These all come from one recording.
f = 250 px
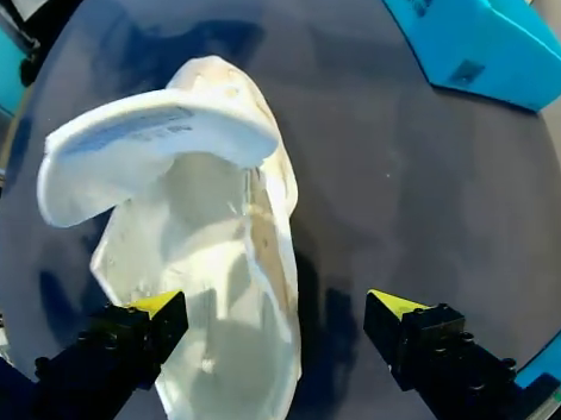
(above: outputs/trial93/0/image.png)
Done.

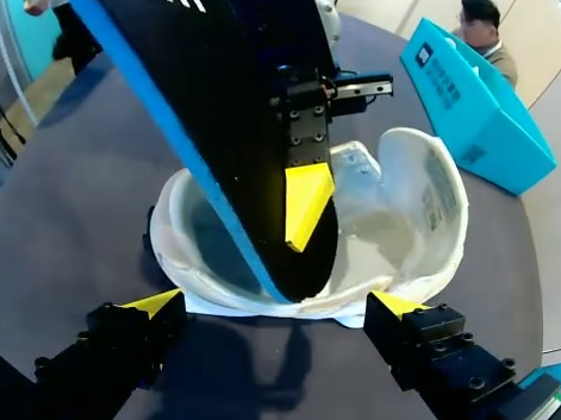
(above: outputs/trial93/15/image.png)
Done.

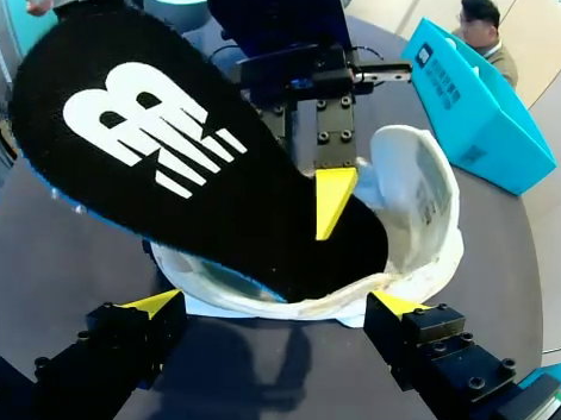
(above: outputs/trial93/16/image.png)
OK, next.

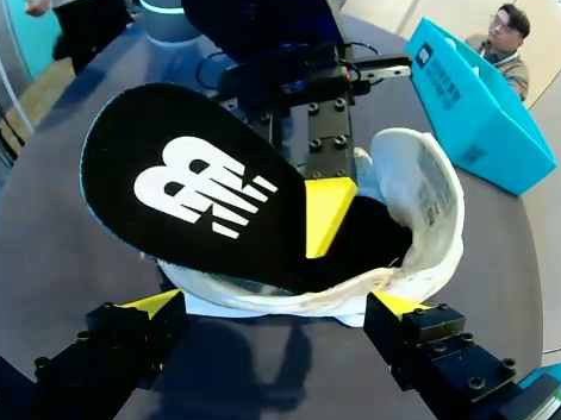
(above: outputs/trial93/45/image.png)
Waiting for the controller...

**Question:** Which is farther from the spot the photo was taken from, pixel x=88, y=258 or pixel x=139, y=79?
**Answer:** pixel x=139, y=79

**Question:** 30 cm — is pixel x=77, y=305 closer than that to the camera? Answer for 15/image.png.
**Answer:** yes

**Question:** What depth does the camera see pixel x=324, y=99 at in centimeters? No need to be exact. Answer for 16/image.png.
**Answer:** 13 cm

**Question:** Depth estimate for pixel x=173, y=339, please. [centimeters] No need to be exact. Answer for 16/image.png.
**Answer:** 9 cm

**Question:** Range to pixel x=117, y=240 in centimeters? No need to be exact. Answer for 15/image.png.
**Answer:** 20 cm

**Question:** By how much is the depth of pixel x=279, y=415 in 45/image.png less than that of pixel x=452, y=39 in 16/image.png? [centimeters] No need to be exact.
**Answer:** 26 cm

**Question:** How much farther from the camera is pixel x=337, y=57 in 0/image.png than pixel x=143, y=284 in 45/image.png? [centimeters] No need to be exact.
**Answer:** 6 cm

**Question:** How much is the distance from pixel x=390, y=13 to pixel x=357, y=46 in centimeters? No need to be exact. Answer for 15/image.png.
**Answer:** 162 cm

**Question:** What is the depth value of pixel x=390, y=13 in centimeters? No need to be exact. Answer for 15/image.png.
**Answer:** 138 cm

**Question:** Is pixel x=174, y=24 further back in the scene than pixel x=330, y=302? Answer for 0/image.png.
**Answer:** yes

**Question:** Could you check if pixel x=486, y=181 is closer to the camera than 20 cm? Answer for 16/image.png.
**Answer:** no

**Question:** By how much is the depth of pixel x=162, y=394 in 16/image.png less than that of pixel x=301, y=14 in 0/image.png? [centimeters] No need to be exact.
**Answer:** 11 cm

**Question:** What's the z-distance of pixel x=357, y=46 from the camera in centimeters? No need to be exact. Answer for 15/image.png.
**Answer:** 48 cm

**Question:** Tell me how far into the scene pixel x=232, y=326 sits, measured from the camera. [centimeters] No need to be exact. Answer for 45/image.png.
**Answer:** 19 cm

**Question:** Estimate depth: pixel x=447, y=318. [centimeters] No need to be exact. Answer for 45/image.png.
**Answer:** 6 cm

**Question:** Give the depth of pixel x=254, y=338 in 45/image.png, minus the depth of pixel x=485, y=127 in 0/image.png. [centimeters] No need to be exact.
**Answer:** -5 cm

